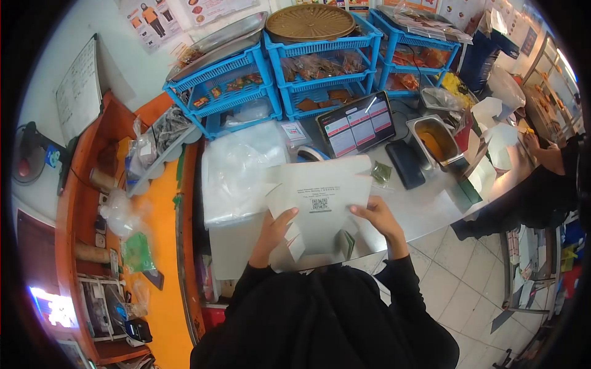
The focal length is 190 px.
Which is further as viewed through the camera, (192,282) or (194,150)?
(194,150)

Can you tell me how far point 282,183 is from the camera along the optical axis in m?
0.293

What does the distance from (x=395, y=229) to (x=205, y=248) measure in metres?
1.015

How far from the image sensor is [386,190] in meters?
0.538

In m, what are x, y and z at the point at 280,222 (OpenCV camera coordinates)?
(-0.037, 0.062, 0.313)

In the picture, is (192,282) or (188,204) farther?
(188,204)

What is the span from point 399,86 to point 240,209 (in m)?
0.753

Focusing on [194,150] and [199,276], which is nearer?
[194,150]

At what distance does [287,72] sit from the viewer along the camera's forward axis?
49.9cm

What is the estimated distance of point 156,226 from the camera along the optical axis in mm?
567

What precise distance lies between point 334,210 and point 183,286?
59.4 cm

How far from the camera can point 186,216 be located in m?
0.631

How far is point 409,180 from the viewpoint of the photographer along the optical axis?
52.6 centimetres

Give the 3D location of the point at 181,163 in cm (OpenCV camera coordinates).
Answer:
(-49.6, -9.0, 66.2)

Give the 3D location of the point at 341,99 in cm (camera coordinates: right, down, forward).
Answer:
(14.6, -32.2, 64.8)

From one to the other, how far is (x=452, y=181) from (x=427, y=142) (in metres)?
0.161

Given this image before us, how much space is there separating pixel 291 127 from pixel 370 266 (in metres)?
1.083

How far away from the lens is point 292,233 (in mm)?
382

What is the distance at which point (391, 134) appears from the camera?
22.44 inches

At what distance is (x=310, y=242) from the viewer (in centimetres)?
45.3

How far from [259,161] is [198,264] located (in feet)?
2.595

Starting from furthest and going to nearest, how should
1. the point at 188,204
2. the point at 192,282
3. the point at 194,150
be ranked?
the point at 194,150
the point at 188,204
the point at 192,282

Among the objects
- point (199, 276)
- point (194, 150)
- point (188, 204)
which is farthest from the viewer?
point (199, 276)
